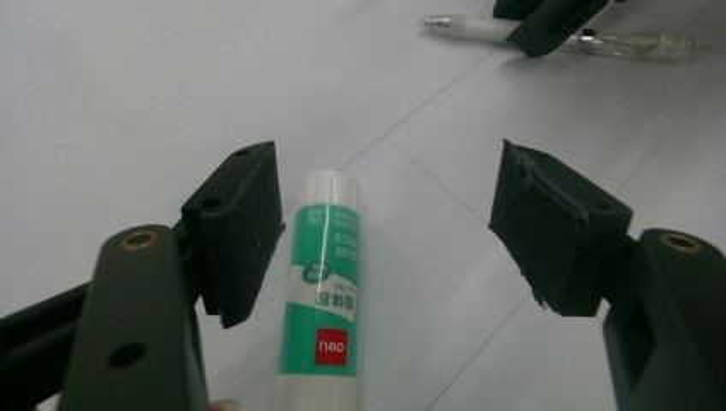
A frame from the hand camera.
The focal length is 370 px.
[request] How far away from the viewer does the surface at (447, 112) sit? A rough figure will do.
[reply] I'd say 7 inches.
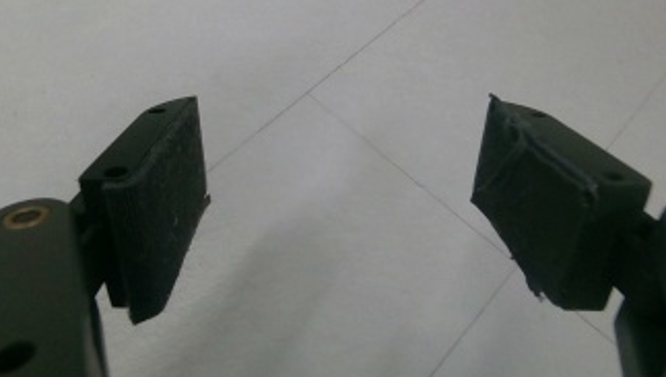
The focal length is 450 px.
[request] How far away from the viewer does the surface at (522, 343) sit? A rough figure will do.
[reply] I'd say 5 inches.
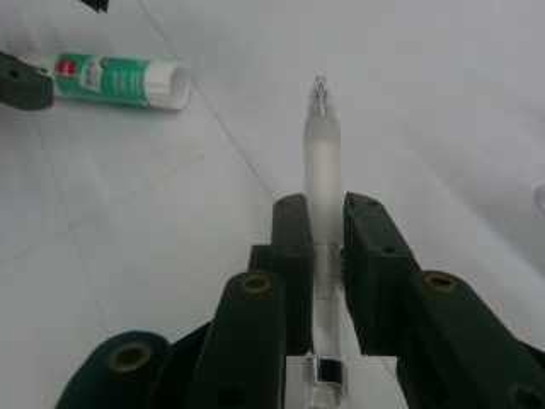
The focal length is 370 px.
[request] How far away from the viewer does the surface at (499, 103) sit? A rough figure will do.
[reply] I'd say 7 inches.
